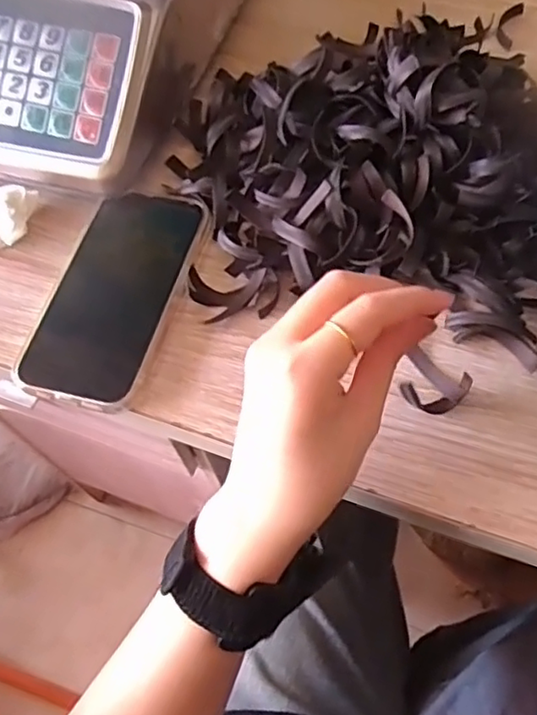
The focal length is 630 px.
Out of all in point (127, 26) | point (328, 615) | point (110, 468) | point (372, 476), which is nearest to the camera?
point (372, 476)

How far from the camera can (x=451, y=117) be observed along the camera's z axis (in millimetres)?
367

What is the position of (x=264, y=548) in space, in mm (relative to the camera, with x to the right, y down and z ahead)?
(-1, 80, 264)

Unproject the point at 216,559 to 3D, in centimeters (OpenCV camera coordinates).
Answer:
(-2.2, 8.7, 27.2)

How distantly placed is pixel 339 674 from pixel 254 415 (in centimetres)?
27.0

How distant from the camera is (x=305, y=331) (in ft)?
0.834

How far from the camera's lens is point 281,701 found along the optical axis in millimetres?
416

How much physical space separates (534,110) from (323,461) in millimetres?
321

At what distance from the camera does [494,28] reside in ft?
1.583

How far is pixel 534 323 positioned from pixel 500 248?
0.050 meters

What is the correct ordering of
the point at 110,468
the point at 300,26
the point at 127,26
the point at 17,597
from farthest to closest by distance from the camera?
the point at 17,597
the point at 110,468
the point at 300,26
the point at 127,26

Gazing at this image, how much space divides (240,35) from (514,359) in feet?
1.104

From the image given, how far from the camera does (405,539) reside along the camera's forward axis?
921 mm

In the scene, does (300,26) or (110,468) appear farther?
(110,468)

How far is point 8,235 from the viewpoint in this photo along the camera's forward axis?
40.4cm

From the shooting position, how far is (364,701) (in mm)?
440

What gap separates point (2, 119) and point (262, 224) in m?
0.187

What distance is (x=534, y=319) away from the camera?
359mm

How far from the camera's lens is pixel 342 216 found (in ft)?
1.207

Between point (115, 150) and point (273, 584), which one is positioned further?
point (115, 150)

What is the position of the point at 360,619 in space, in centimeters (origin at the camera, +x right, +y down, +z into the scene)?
(7.2, 20.2, 48.1)

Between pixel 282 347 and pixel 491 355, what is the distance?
15.9cm

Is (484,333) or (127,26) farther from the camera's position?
(127,26)
